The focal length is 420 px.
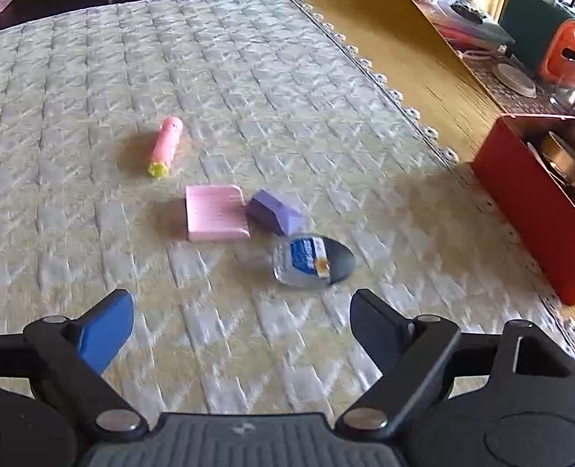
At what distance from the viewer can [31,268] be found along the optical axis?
0.237m

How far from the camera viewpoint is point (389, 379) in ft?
0.258

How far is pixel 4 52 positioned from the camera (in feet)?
1.241

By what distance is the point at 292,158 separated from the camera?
352 millimetres

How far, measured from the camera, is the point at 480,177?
0.389 meters

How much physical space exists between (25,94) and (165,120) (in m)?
0.162

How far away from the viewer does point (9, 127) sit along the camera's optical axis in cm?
30.9

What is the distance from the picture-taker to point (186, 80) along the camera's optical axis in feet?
1.304

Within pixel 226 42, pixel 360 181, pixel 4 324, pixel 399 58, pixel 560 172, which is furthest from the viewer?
pixel 399 58

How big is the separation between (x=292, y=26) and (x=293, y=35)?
0.032 metres

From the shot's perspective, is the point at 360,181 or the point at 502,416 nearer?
the point at 502,416

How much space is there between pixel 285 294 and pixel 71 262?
0.461ft

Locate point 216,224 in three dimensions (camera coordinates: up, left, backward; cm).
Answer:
(0.6, 4.8, -28.3)

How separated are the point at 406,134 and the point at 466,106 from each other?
0.472ft

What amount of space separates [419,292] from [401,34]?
451 millimetres

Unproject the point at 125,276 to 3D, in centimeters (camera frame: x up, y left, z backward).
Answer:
(-2.9, 10.1, -25.1)

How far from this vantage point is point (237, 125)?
366mm

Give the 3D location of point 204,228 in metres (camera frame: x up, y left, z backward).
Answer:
(0.003, 0.055, -0.278)

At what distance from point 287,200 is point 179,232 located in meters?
0.086

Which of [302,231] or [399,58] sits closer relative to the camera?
[302,231]

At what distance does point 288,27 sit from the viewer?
524 mm

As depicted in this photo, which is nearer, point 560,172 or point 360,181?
point 360,181

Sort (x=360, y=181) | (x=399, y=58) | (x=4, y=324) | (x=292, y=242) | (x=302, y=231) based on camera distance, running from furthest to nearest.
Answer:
1. (x=399, y=58)
2. (x=360, y=181)
3. (x=302, y=231)
4. (x=292, y=242)
5. (x=4, y=324)
